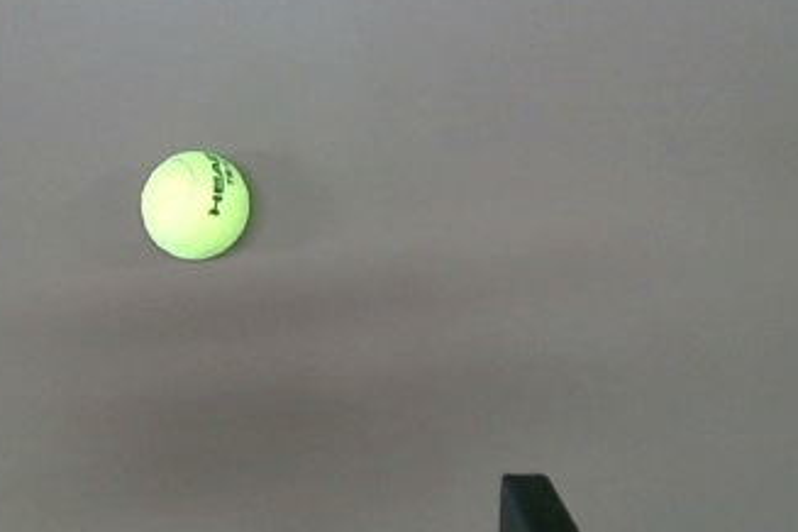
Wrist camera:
Query: Before grasping the ball at 196,206, should you move the gripper right? Format: JSON
Result: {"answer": false}
Query: Camera distance of the ball at 196,206 in centimeters? A rough figure will do. Format: JSON
Result: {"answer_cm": 56}
